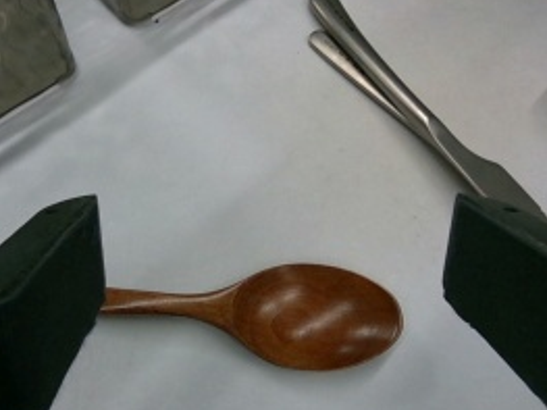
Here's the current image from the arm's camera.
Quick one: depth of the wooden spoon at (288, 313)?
It's roughly 18.0 centimetres from the lens.
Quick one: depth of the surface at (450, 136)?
It's roughly 22.0 centimetres from the lens.
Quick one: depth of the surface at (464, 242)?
It's roughly 9.4 centimetres from the lens.
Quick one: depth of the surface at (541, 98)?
It's roughly 25.5 centimetres from the lens.
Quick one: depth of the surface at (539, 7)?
It's roughly 28.4 centimetres from the lens.
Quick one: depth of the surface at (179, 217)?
It's roughly 19.9 centimetres from the lens.
